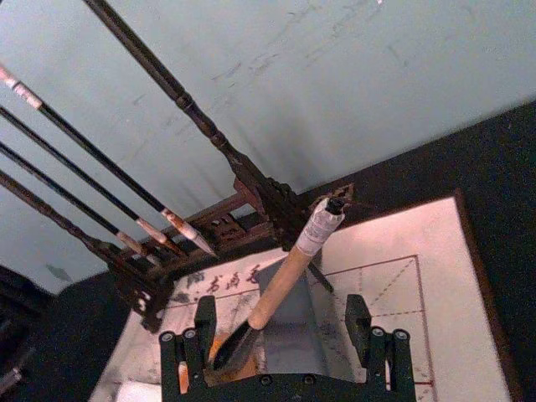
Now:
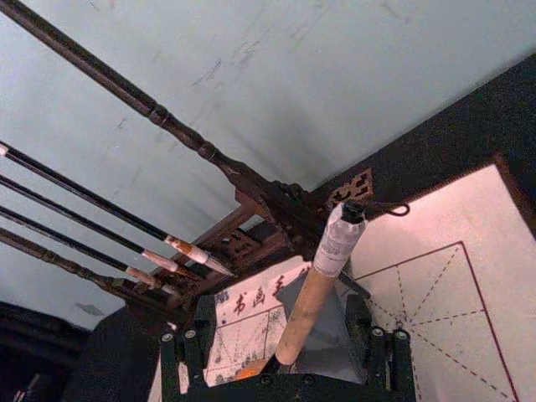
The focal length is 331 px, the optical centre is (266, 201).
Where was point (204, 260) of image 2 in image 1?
[193, 237]
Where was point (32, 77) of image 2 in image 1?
[63, 41]
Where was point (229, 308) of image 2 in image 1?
[202, 288]
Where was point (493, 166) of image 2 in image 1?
[452, 198]
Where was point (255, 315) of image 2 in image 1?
[226, 296]
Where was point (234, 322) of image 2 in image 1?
hidden
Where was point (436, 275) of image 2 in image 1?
[391, 279]
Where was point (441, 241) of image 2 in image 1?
[400, 253]
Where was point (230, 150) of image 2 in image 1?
[235, 143]
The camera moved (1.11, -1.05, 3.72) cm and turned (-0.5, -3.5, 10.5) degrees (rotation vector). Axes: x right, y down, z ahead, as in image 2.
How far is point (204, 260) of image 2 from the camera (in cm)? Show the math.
Match in image 1: (193, 237)
Lens distortion: small
With the camera's turn undone = (193, 237) rotated by (0.5, 3.5, -10.5) degrees = (221, 244)
Disparity in x = 221 - 204 = 17 px
Pixels from centre = 221 - 266 = -45 px
Depth = (focal length × move right - pixels from centre × move ahead) / disparity = (331 × 1.11 - (-45) × 3.72) / 17 = (367.41 - (-167.4)) / 17 = 534.81 / 17 = 31.5 cm
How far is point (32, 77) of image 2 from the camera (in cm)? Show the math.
Match in image 1: (63, 41)
Lens distortion: small
With the camera's turn undone = (63, 41) rotated by (0.5, 3.5, -10.5) degrees = (64, 80)
Disparity in x = 64 - 32 = 32 px
Pixels from centre = 64 - 266 = -202 px
Depth = (focal length × move right - pixels from centre × move ahead) / disparity = (331 × 1.11 - (-202) × 3.72) / 32 = (367.41 - (-751.44)) / 32 = 1118.85 / 32 = 35.0 cm
